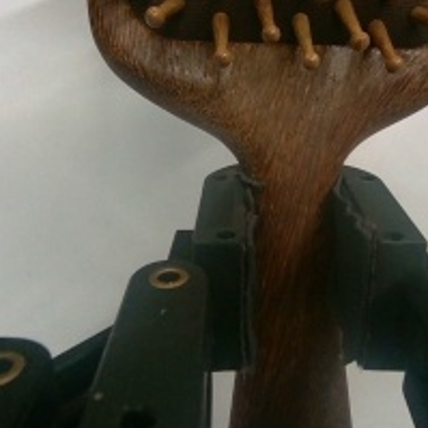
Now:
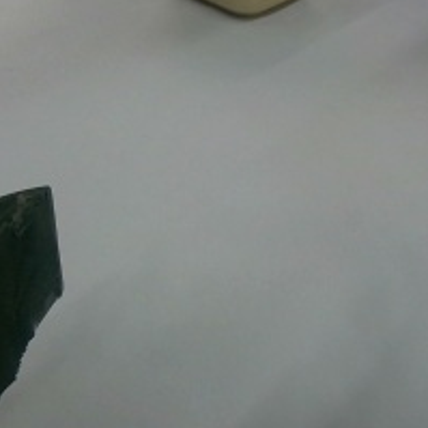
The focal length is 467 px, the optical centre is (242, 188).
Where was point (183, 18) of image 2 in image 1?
[104, 76]
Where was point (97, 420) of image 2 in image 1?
out of view
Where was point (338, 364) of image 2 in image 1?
out of view
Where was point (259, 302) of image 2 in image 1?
out of view
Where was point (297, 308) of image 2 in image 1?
out of view
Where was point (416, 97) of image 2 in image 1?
hidden
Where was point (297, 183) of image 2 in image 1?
hidden
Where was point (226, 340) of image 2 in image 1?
out of view
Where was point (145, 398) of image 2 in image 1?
out of view
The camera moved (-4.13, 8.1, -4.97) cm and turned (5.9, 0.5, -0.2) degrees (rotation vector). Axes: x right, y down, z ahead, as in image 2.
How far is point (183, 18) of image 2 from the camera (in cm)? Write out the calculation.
Same point in image 1: (104, 76)
Lens distortion: small
Without the rotation = (104, 76) rotated by (-5.9, -0.5, 0.2) degrees = (103, 125)
Shift in y = 125 − 18 = 107 px
Pixels from centre = 125 − 188 = -63 px
Depth = (focal length × move down − pixels from centre × move ahead) / shift = (467 × 8.1 − (-63) × (-4.97)) / 107 = (3782.7 − 313.11) / 107 = 3469.59 / 107 = 32.4 cm
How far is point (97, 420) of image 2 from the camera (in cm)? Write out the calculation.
Same point in image 1: out of view, so can't triangulate
Depth by eye ≈ 14.0 cm
